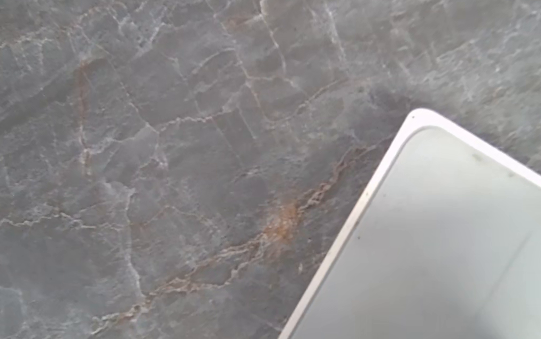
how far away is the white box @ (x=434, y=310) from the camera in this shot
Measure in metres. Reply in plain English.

In camera coordinates, the white box @ (x=434, y=310) has a depth of 0.094 m.

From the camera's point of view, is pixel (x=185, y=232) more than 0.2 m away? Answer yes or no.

No

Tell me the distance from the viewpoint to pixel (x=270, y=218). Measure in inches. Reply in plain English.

The range from the camera to pixel (x=270, y=218) is 5.2 in.

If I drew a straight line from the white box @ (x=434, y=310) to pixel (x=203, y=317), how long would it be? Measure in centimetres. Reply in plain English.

The real-world distance between the white box @ (x=434, y=310) and pixel (x=203, y=317) is approximately 8.5 cm.

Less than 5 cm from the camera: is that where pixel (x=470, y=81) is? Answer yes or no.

No

